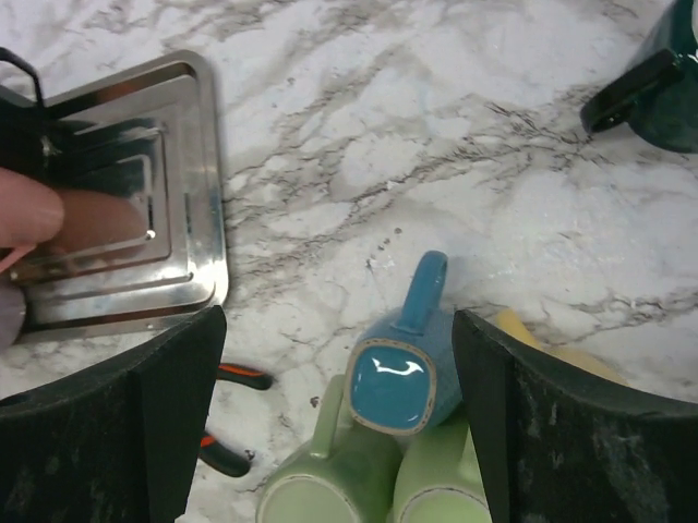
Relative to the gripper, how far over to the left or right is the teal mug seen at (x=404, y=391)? right: 0.033 m
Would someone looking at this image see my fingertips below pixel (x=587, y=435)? no
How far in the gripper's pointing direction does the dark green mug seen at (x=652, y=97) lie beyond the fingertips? 0.146 m
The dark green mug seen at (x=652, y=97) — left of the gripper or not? no
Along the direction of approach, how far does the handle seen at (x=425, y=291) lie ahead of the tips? 0.071 m
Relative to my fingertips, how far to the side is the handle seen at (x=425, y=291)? right: 0.050 m
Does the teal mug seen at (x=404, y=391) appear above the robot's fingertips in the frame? no
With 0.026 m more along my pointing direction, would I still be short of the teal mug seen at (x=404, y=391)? no
